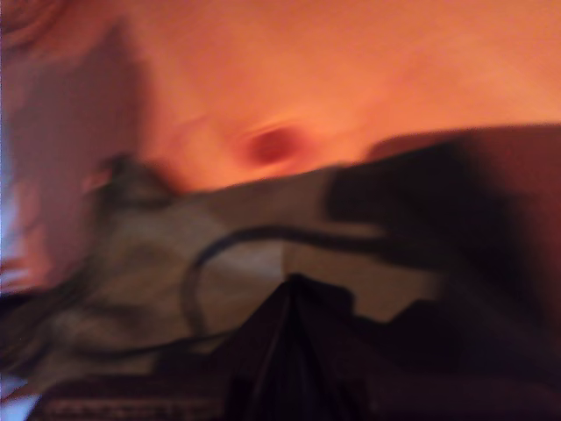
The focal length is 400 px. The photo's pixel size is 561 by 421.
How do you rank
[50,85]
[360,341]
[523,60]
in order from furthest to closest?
[50,85] → [523,60] → [360,341]

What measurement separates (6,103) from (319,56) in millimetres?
338

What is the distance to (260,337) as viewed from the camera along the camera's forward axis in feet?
0.305

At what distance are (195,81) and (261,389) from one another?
16.2cm

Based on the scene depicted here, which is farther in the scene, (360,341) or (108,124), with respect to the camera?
(108,124)

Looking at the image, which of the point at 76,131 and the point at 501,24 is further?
the point at 76,131

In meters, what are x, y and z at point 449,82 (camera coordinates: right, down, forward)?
(0.050, -0.039, 0.124)

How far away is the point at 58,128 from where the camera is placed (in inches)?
11.27

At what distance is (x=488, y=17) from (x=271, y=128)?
83mm

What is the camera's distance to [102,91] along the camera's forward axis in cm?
25.8

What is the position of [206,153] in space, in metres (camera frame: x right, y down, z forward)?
(-0.037, -0.027, 0.186)

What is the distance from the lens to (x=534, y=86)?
0.109 meters

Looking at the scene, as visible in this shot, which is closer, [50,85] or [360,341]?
[360,341]

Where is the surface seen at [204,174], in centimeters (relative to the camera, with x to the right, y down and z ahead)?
(-3.7, -1.6, 18.4)

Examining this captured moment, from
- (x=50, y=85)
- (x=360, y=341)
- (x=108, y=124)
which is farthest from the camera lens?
(x=50, y=85)

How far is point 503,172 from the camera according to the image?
0.110 meters

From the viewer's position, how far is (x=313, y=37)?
0.526ft

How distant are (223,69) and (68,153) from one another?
5.64 inches

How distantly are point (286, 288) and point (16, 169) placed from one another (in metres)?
0.294

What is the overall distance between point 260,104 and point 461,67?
0.080 m

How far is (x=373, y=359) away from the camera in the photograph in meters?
0.084

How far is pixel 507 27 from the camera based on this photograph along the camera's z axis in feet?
0.383

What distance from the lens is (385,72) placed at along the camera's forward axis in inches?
5.41
